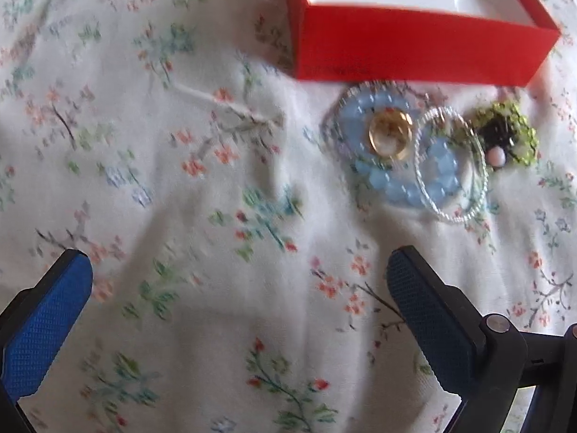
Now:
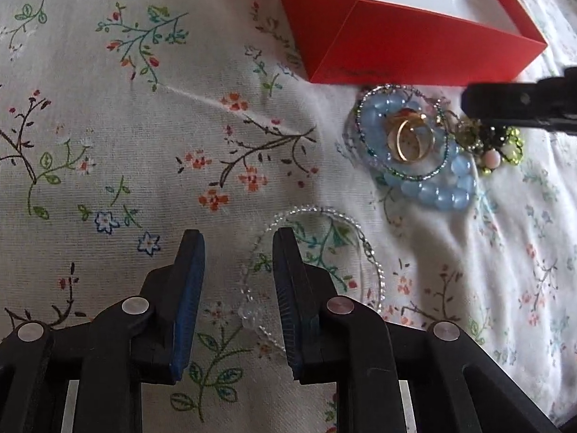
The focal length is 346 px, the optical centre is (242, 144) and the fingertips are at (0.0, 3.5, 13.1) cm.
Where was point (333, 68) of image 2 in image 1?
[319, 68]
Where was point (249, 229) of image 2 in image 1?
[216, 191]
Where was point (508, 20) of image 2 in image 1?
[523, 11]
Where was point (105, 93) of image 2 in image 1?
[131, 88]
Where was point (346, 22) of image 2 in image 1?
[303, 27]
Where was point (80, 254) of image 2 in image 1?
[94, 198]
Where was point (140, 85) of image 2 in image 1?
[156, 83]
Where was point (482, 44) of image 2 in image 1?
[474, 37]
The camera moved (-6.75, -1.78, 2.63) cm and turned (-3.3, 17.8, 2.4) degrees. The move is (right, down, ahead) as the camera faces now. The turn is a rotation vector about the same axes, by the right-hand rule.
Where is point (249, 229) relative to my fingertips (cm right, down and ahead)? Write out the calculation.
Same point in image 1: (216, 191)
Lens distortion: small
Without the rotation = (216, 191) rotated by (3.3, -17.8, -2.4) degrees = (104, 177)
Disparity in x = 104 − 249 = -145 px
Pixels from centre = 104 − 242 = -138 px
Depth = (focal length × move right − pixels from centre × move ahead) / disparity = (346 × (-6.75) − (-138) × 2.63) / (-145) = (-2335.5 − (-362.94)) / (-145) = -1972.56 / (-145) = 13.6 cm
Right of the camera = (x − centre x) × depth / focal length = (249 − 242) × 13.6 / 346 = 0.3 cm
Down from the camera = (y − centre y) × depth / focal length = (229 − 144) × 13.6 / 346 = 3.3 cm
Offset = (right, down, depth) − fingertips = (0.3, 3.3, 13.6) − (0.0, 3.5, 13.1) = (0.3, -0.2, 0.5) cm
Would closing now pinch that exact spot? maybe
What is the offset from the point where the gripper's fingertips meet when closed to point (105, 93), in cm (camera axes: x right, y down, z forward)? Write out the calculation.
Same point in image 1: (131, 88)
Lens distortion: small
Without the rotation = (131, 88) rotated by (3.3, -17.8, -2.4) degrees = (-11, 64)
Disparity in x = -11 − 105 = -116 px
Pixels from centre = -11 − 242 = -253 px
Depth = (focal length × move right − pixels from centre × move ahead) / disparity = (346 × (-6.75) − (-253) × 2.63) / (-116) = (-2335.5 − (-665.39)) / (-116) = -1670.11 / (-116) = 14.4 cm
Right of the camera ≈ -6.1 cm
Down from the camera ≈ -2.3 cm
Offset = (right, down, depth) − fingertips = (-6.1, -2.3, 14.4) − (0.0, 3.5, 13.1) = (-6.1, -5.8, 1.3) cm
Would closing now pinch that exact spot? no
